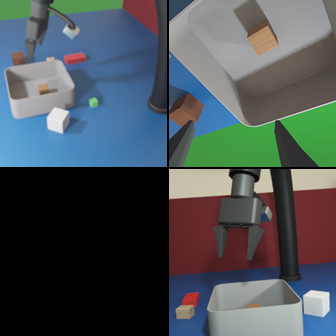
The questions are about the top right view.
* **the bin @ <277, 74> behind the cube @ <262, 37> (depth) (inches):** 3.1
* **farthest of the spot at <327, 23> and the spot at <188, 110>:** spot at <188, 110>
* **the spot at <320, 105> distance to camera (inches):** 9.5
